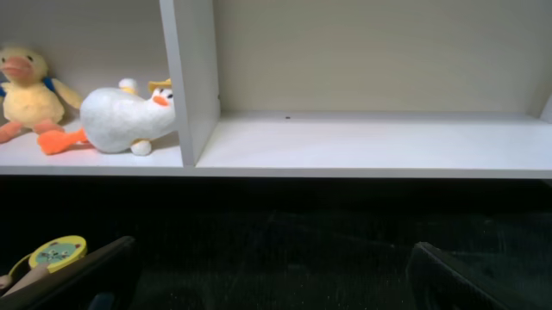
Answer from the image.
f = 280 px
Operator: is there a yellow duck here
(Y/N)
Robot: Y.
